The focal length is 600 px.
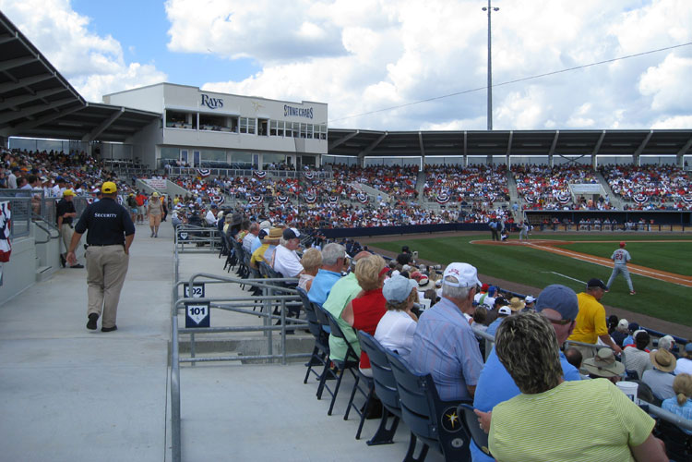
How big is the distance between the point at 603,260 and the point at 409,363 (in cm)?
2645

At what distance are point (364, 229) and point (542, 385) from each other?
39326 millimetres

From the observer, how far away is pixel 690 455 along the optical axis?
3504 mm

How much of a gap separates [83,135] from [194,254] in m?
34.3

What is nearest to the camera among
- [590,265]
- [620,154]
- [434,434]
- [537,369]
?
[537,369]

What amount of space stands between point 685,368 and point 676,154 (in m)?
65.3

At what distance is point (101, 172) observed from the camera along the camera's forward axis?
39406 mm

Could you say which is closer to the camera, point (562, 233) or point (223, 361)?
point (223, 361)

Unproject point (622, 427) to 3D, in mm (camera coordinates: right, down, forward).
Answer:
(1028, 729, 2223)

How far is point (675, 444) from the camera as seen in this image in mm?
3518

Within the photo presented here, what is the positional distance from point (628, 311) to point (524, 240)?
76.6ft

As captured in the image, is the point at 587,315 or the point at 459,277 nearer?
the point at 459,277

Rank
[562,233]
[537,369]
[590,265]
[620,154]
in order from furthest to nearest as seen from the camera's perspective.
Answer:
1. [620,154]
2. [562,233]
3. [590,265]
4. [537,369]

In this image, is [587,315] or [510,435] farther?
[587,315]

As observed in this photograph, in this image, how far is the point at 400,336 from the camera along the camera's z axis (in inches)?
185

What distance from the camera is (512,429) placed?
2.38 m

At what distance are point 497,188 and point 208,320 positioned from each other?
53485 millimetres

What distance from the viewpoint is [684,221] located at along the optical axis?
52.6m

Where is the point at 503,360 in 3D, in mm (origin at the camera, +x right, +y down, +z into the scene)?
(635, 523, 2410)

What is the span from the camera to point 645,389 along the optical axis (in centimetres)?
477

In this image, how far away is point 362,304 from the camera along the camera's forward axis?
535cm

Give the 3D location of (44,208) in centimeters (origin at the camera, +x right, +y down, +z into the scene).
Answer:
(-651, -49, 1291)

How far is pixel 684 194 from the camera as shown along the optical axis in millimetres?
54469
